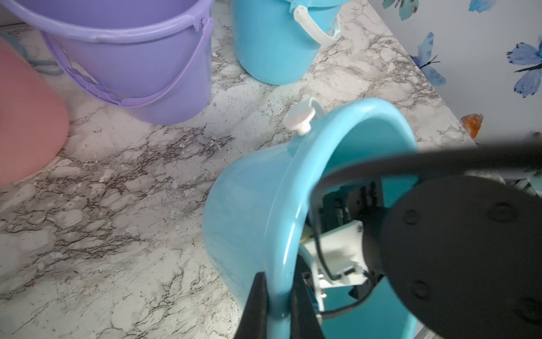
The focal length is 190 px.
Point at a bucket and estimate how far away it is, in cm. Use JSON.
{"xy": [281, 30], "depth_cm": 27.3}
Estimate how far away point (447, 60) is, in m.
0.52
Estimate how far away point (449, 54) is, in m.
0.51
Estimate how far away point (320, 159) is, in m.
0.09
